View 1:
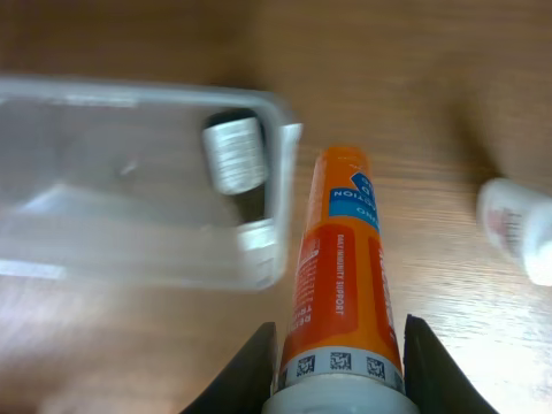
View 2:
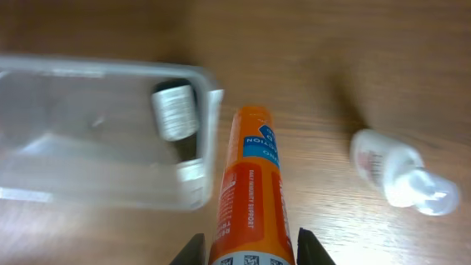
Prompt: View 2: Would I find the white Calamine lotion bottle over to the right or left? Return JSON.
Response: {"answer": "right"}

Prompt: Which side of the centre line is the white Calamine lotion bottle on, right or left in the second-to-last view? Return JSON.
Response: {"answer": "right"}

